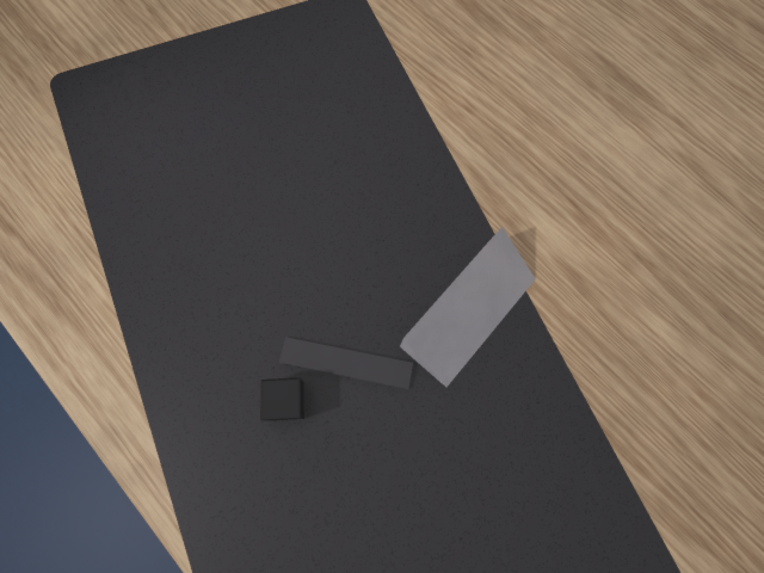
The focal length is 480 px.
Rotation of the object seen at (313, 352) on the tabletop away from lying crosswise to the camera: 11°
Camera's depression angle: 72°
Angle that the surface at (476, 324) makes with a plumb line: 54°
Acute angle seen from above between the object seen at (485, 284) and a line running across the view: 49°
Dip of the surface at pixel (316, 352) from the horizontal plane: 0°
